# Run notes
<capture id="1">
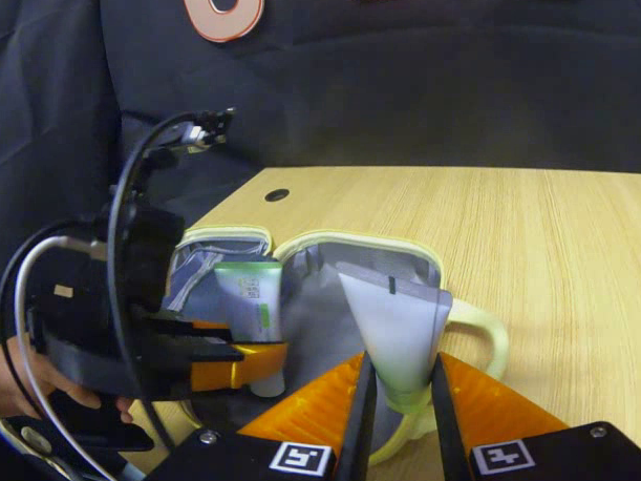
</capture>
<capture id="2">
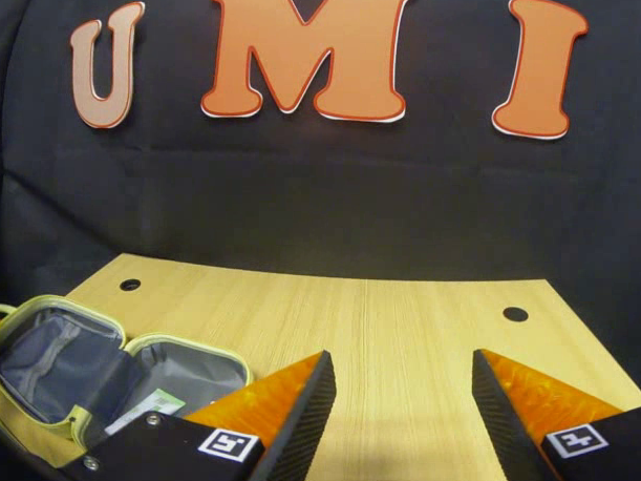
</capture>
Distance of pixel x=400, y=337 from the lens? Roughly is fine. Estimated at 0.53 meters.
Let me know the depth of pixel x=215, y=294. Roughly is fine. 0.65 meters, roughly.
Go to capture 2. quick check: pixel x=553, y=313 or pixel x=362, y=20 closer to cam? Looks like pixel x=362, y=20.
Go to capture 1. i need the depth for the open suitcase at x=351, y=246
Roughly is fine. 0.39 meters.
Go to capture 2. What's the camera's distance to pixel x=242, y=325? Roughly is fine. I'd estimate 0.57 meters.
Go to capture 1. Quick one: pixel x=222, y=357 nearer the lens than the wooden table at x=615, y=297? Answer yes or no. Yes
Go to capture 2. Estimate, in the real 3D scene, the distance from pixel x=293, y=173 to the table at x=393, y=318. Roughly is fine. They're about 0.34 meters apart.
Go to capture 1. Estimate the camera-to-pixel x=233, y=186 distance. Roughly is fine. Roughly 0.87 meters from the viewpoint.
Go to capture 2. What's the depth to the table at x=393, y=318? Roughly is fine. The table at x=393, y=318 sits about 0.58 meters away.
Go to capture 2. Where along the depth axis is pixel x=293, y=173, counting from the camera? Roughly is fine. I'd say 0.57 meters.
